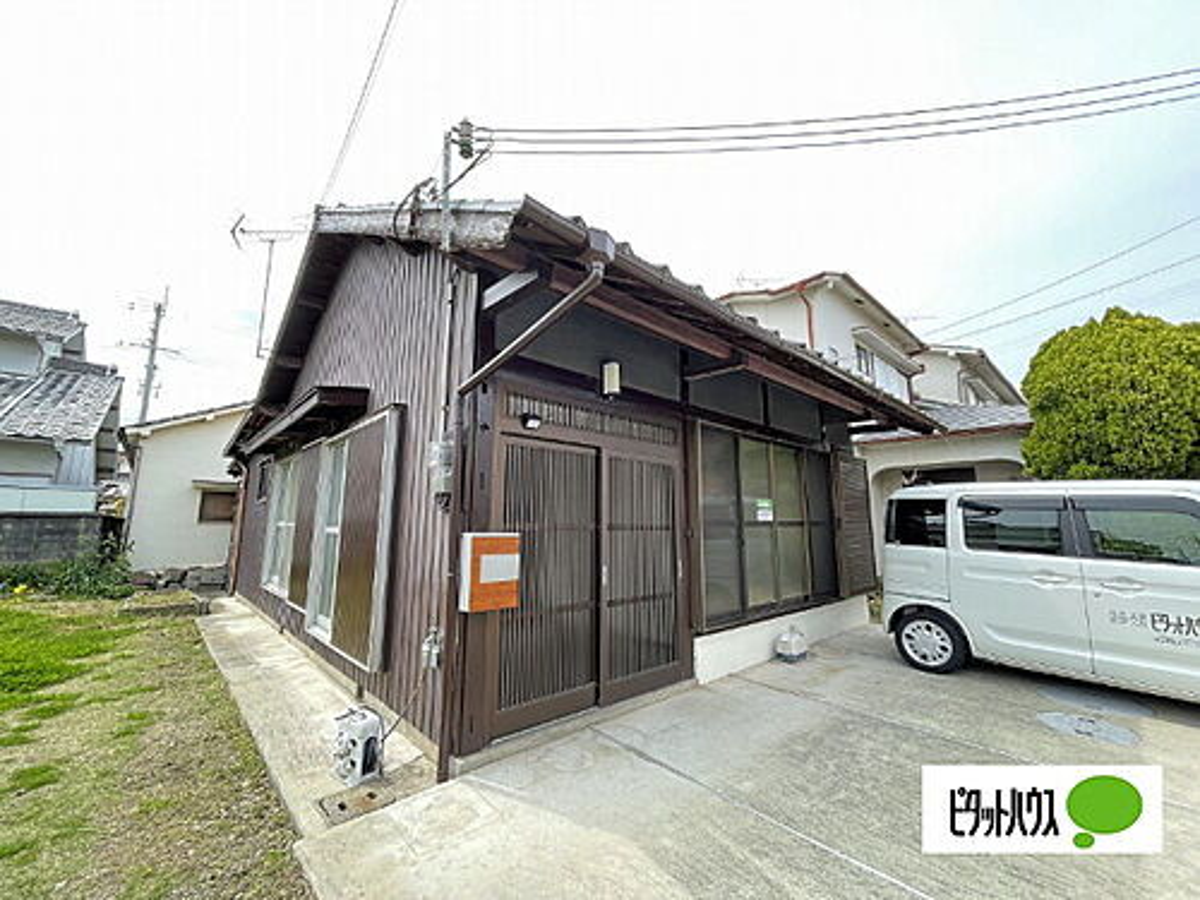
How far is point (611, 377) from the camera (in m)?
3.291
